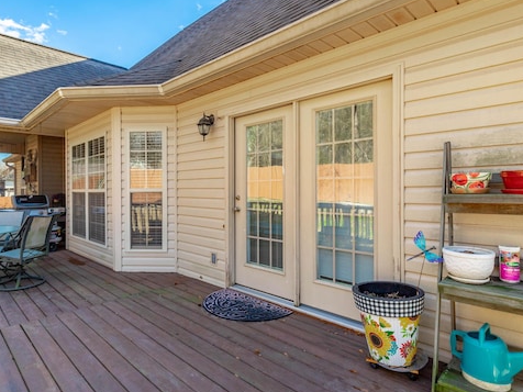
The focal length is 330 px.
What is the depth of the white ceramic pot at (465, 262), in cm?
186.6
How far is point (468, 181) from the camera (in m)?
1.966
